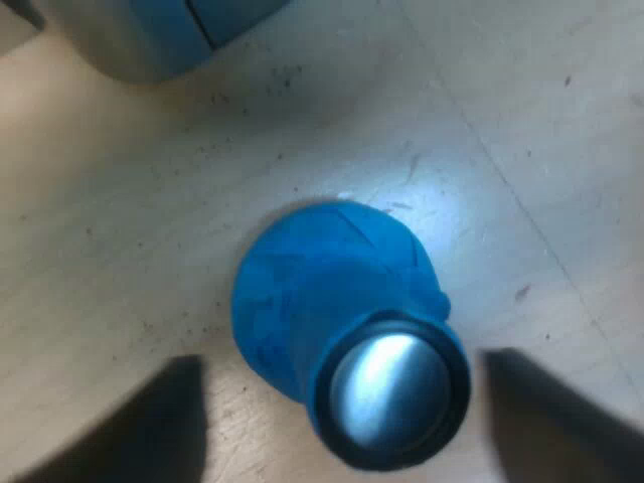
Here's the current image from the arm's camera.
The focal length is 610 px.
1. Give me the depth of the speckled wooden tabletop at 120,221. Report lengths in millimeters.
144 millimeters
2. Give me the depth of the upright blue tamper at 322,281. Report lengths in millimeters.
121 millimeters
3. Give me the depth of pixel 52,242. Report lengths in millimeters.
143 millimeters
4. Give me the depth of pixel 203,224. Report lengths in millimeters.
147 millimeters
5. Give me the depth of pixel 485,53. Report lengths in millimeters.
151 millimeters
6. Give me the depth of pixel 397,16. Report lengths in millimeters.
147 millimeters
